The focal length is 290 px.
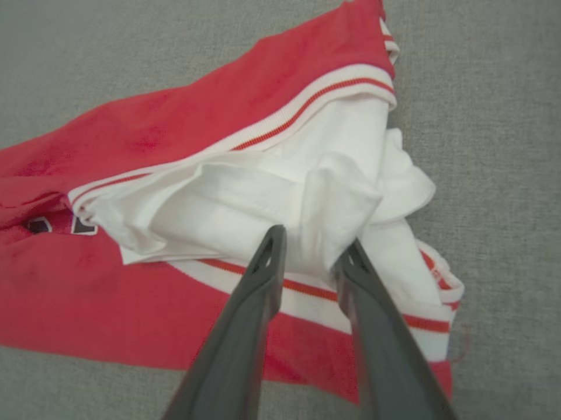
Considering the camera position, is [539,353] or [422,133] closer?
[539,353]

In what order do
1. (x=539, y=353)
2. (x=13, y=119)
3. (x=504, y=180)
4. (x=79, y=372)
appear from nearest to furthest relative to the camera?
(x=539, y=353) → (x=504, y=180) → (x=79, y=372) → (x=13, y=119)

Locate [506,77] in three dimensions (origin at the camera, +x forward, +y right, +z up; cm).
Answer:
(13.1, 11.0, 6.5)

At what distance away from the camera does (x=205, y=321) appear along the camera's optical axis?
12.7 cm

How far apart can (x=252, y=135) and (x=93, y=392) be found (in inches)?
6.15

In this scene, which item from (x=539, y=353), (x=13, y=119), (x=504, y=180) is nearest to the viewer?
(x=539, y=353)

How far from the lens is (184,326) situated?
0.130 metres

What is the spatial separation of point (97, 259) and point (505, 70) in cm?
22.6

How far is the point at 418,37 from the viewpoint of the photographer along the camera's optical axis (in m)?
0.153

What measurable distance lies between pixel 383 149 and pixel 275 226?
5.2 cm

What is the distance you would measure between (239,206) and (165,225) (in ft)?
0.104

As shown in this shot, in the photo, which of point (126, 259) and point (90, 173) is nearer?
point (126, 259)

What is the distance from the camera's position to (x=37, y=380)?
168 millimetres

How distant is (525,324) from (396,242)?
0.060 meters

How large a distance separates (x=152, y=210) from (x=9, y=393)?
17.1 cm

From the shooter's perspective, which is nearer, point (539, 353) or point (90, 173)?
point (539, 353)

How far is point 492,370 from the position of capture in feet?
0.326

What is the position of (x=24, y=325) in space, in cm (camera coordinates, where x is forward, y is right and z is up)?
(16.3, -14.2, -6.4)

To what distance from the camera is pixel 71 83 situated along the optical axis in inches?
9.43

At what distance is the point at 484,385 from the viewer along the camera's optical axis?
9.9 centimetres

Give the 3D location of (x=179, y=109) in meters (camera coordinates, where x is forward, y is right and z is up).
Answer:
(0.162, -0.056, 0.056)

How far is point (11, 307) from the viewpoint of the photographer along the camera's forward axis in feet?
0.549

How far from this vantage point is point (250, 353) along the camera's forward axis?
0.202ft
